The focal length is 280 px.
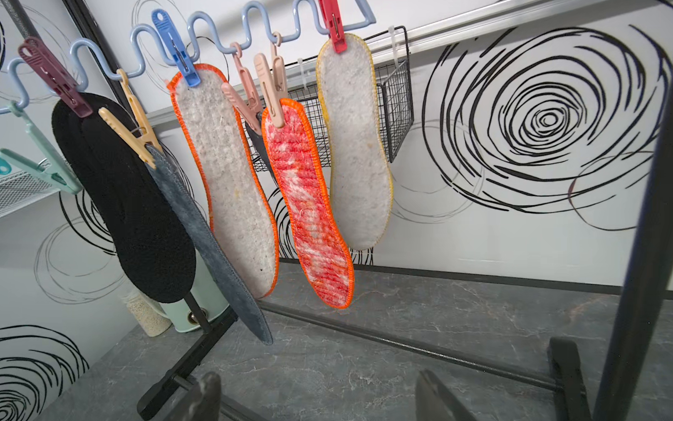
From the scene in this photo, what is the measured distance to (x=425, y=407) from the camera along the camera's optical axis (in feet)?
0.28

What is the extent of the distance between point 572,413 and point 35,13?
112.8cm

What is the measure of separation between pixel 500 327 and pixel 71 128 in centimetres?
56.1

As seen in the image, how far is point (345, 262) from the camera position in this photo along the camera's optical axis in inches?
11.32

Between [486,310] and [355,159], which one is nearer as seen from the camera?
[355,159]

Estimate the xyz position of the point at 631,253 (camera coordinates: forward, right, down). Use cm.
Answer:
(16.3, 16.1, 2.2)

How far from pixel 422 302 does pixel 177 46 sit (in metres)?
0.49

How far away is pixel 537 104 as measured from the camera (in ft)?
1.40

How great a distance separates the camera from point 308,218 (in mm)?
283

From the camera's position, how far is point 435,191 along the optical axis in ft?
1.80

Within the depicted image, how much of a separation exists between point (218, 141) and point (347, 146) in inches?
4.96

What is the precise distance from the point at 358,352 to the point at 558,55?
487 millimetres

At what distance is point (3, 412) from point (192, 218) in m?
0.72

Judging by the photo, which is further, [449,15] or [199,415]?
[449,15]

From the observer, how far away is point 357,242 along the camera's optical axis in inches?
12.48

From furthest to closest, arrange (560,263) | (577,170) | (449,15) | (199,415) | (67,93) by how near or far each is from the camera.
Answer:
(560,263) > (577,170) > (449,15) > (67,93) > (199,415)

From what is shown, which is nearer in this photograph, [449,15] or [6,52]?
[449,15]

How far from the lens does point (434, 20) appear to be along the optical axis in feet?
1.35

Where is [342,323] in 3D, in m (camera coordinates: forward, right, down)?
(0.517, 0.010, 0.197)

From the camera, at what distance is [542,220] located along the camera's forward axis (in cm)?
49.3

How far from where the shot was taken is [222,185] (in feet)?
0.88

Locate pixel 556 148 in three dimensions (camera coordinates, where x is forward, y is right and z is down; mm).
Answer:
(446, 331, -86)

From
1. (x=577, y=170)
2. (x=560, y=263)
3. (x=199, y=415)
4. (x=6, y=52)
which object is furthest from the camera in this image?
(x=6, y=52)
